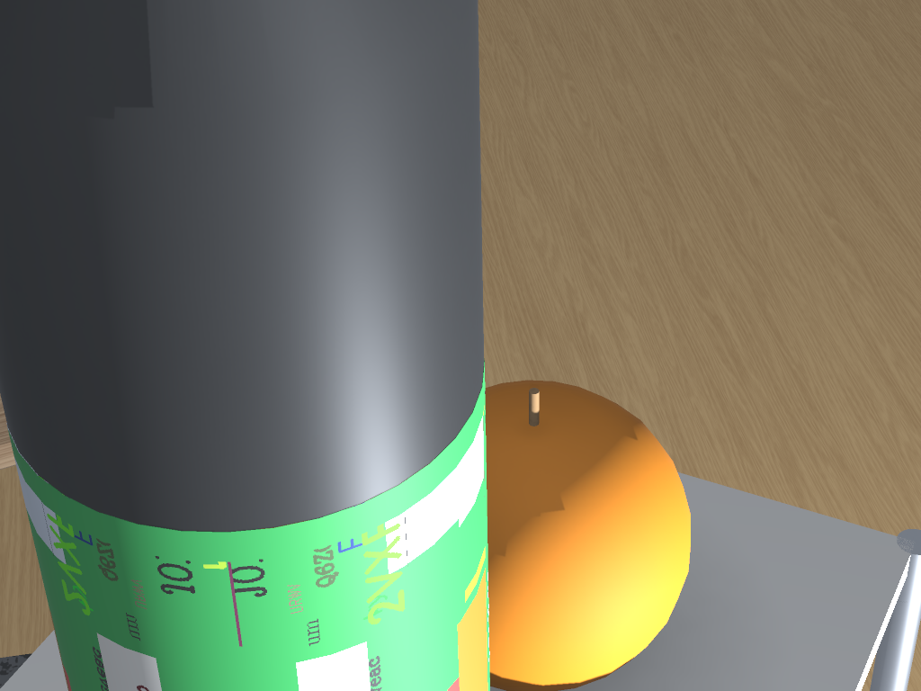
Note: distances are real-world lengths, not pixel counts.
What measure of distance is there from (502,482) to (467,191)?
150 mm

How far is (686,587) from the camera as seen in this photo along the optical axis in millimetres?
492

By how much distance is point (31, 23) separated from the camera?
243mm

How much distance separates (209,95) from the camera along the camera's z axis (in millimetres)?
241

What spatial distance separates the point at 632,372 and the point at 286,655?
2247mm

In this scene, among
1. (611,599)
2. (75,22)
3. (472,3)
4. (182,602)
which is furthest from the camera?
(611,599)

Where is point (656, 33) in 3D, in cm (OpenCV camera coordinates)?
(37.9, -60.4, 338.4)

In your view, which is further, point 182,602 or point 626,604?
point 626,604

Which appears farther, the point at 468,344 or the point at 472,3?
the point at 468,344

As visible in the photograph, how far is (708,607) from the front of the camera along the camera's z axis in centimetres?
48.6

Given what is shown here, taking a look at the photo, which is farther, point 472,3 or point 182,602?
point 182,602

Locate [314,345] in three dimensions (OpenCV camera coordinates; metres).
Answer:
(-0.023, 0.000, 0.270)

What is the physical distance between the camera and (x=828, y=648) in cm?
47.2

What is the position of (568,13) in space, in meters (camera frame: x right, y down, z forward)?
(0.215, -0.657, 3.460)

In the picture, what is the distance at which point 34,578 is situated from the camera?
2224 millimetres

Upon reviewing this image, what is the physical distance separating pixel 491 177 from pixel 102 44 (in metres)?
2.747

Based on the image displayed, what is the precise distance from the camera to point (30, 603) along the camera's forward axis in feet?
7.182

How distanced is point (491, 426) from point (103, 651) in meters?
0.142

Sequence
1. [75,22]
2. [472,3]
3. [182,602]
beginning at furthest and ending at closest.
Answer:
1. [182,602]
2. [472,3]
3. [75,22]

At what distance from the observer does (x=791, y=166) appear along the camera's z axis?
298.1cm

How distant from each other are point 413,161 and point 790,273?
2522mm

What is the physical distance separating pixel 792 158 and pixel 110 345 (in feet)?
9.265

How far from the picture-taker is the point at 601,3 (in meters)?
3.495
